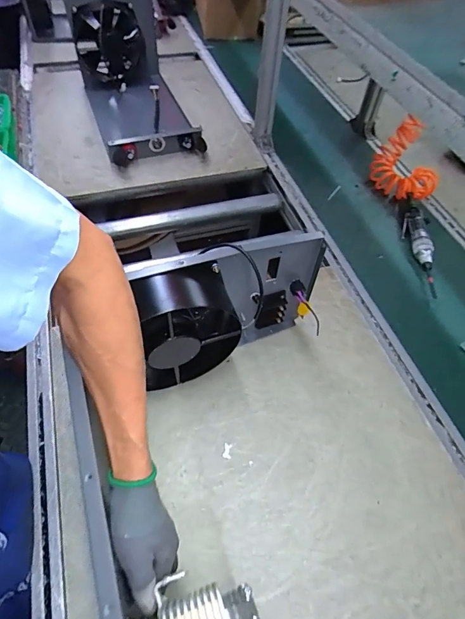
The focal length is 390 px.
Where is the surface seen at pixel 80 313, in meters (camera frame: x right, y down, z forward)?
(-0.142, 0.004, 0.361)

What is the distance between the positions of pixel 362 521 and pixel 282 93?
1.243m

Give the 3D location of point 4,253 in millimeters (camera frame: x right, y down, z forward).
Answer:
(-155, -38, 263)

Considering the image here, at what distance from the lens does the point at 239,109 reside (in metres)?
1.207

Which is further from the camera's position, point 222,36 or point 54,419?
point 222,36

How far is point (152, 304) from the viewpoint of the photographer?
502 millimetres

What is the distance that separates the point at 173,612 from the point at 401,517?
36.6 cm

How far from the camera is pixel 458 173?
1.030m

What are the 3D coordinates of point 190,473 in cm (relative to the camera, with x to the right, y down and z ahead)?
(-6.5, 25.3, 59.8)

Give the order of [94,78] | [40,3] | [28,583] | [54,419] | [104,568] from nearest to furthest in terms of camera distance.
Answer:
[104,568] → [28,583] → [54,419] → [94,78] → [40,3]

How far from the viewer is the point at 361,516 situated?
57.2cm

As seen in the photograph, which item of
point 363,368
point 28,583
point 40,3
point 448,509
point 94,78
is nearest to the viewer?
point 28,583

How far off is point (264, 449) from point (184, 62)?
4.555 ft

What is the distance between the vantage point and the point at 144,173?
1046 millimetres

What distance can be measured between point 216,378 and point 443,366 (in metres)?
0.427

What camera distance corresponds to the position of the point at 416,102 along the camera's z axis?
0.567m

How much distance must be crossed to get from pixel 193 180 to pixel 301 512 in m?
0.833

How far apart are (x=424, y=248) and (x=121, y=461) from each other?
0.749 m

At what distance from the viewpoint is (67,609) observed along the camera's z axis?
1.631 ft

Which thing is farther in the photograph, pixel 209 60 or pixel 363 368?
pixel 209 60

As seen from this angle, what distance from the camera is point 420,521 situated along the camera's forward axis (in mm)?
561

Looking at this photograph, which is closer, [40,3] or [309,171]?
[309,171]

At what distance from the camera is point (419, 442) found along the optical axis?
625mm
